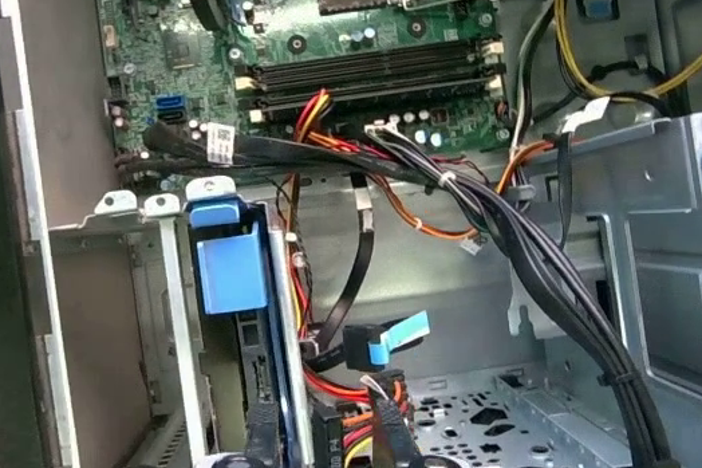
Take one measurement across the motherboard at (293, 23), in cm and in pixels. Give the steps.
Physical size: about 24.4 cm
Endpoints: (101, 24), (495, 22)
Size in pixels = sqrt((495 - 101)^2 + (24 - 22)^2) = 394 px
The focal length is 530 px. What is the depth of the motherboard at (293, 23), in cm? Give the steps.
Depth = focal length * physical size / size in pixels = 530 * 24.4 / 394 = 32.8 cm
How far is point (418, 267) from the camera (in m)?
0.34
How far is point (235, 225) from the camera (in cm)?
19.4
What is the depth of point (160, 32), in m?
0.33
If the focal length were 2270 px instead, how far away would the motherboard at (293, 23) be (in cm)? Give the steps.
Depth = focal length * physical size / size in pixels = 2270 * 24.4 / 394 = 140.6 cm
